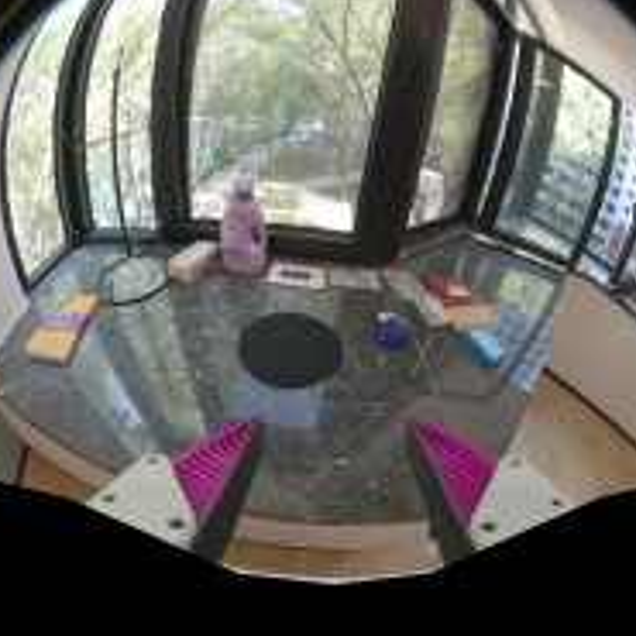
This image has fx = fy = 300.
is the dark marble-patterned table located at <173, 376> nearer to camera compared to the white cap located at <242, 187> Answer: yep
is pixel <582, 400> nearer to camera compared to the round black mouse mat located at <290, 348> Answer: nope
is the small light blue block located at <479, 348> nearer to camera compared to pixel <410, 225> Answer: yep
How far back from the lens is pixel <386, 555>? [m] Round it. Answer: 0.98 m
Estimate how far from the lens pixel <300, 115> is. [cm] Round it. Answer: 66 cm
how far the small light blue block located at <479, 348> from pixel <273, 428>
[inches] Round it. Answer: 20 in
